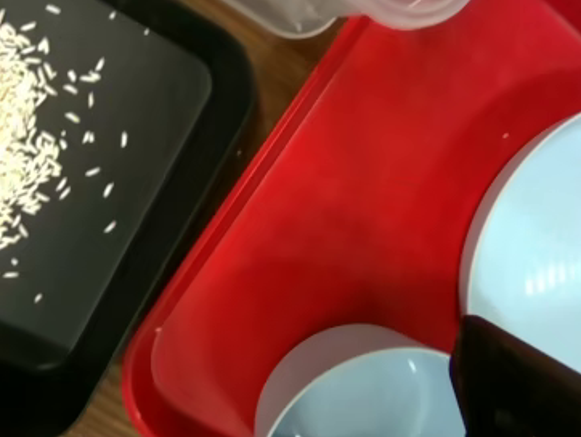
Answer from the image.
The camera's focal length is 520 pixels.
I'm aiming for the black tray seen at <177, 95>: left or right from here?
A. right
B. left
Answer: B
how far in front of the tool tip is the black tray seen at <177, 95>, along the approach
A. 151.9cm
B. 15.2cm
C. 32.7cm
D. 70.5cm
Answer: B
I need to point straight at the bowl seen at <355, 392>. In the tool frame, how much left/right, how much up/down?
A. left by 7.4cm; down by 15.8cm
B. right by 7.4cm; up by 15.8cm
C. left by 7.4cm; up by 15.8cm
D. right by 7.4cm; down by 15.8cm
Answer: D
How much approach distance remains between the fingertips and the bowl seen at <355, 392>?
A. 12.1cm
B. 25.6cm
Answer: A
